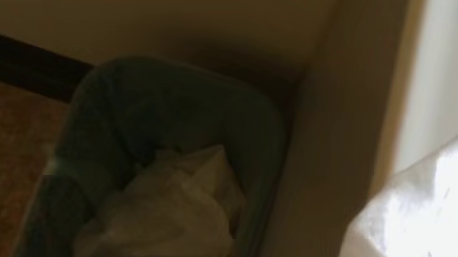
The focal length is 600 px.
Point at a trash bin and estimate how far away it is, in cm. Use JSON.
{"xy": [138, 106], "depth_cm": 80.8}
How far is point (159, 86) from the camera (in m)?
0.775
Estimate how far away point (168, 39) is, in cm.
85.7
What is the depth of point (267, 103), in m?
0.746
